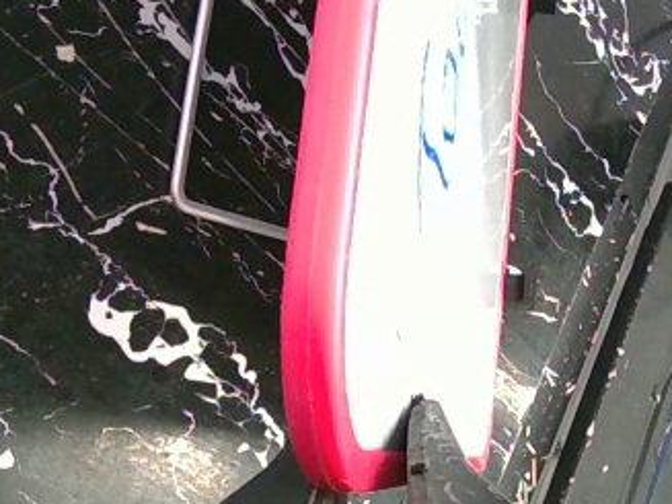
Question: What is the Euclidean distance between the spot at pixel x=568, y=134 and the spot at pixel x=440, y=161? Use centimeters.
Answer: ~30.0 centimeters.

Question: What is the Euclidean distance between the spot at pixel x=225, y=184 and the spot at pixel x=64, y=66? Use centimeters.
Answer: ~6.8 centimeters.

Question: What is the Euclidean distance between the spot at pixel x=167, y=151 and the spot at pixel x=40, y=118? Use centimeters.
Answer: ~4.4 centimeters.

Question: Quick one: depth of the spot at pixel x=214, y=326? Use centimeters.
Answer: ~29.8 centimeters.

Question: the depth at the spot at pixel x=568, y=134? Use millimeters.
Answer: ~428 millimeters.

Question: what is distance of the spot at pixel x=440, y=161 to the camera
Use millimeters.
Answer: ~150 millimeters.

